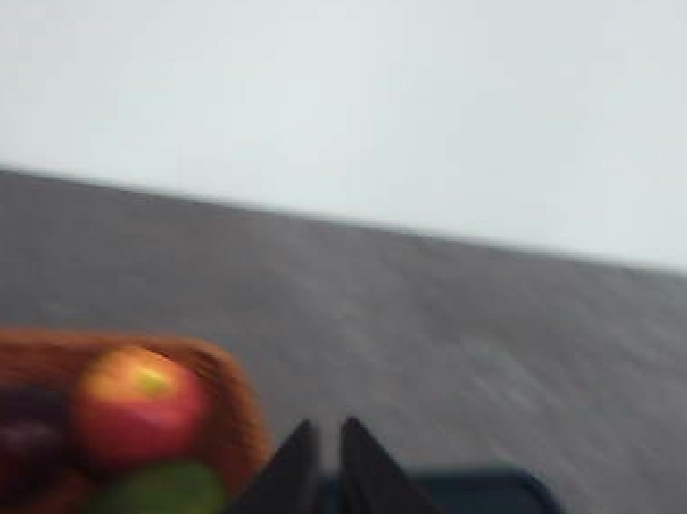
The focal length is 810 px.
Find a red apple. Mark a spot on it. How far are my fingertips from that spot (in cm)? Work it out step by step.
Where the fingertips would meet: pixel (337, 443), depth ≈ 12.3 cm
Red apple: pixel (141, 404), depth ≈ 44.4 cm
Forward = object depth − fingertip depth = 44.4 − 12.3 = 32.1 cm
Right of the fingertips ≈ -10.5 cm
Down from the fingertips ≈ 5.5 cm
Distance = √(forward² + right² + down²) = √(32.1² + (-10.5)² + 5.5²) = 34.2 cm
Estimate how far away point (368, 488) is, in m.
0.098
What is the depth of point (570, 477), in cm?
67.3
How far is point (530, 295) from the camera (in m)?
0.926
